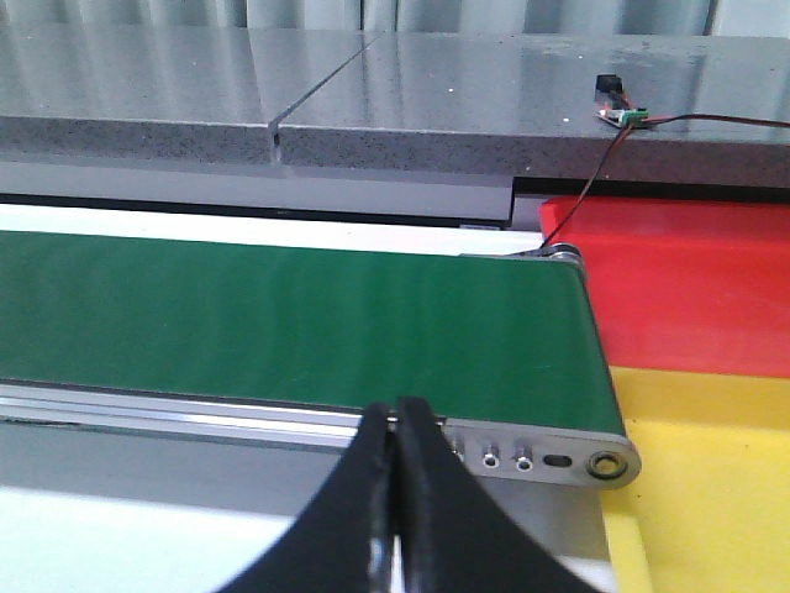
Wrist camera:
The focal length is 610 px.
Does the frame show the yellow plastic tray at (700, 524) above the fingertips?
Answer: No.
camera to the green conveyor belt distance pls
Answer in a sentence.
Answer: The depth is 12.3 inches.
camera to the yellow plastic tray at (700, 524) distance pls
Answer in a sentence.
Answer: The depth is 11.5 inches.
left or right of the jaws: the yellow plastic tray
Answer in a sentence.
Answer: For the yellow plastic tray, it's right.
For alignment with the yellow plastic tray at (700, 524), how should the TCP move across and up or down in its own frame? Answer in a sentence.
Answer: Move 5.7 inches right and 5.5 inches down.
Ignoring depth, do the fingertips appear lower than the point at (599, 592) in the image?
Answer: No.
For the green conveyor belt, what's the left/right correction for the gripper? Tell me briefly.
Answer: 1.8 inches right.
